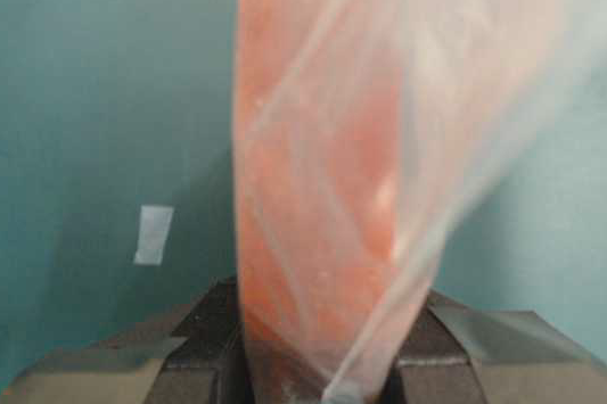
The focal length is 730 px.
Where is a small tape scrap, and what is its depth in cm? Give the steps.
Location: (153, 233)
Edge pixels: (149, 264), (157, 205)
Size in the image = sqrt((157 - 149)^2 + (264 - 205)^2) = 60 px
Real size ≈ 1.3 cm
Distance from the camera = focal length * real size / size in the image = 730 * 1.3 / 60 = 15.8 cm
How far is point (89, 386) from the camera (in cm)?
8.3
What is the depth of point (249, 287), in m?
0.10
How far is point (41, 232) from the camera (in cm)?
15.6
